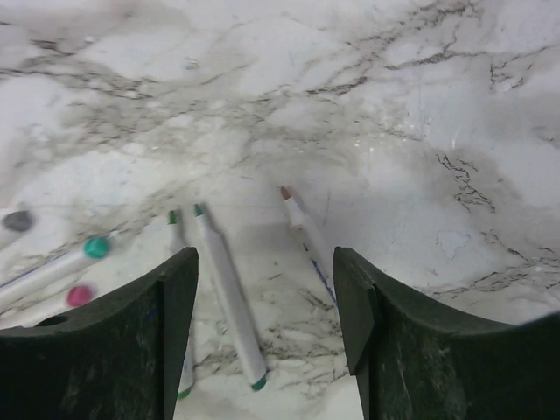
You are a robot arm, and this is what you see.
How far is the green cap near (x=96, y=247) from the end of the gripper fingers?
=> From the end effector fingertips to the green cap near (x=96, y=247) it is 105 mm.
